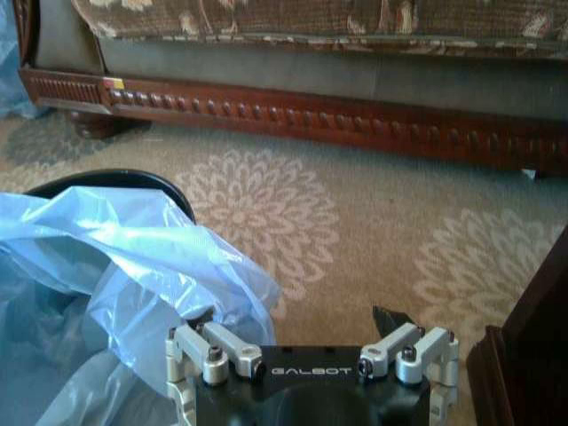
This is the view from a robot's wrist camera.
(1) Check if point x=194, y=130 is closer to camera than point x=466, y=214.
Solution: No
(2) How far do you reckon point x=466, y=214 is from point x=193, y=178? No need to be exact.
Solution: 655 mm
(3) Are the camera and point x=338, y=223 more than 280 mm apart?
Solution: Yes
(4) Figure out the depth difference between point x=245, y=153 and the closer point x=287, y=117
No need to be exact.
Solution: 133 mm
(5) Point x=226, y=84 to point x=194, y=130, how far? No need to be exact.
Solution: 256 mm
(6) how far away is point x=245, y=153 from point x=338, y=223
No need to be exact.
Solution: 320 mm
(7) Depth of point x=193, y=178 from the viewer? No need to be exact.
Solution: 747 mm
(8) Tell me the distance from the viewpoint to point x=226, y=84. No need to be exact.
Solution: 689 mm
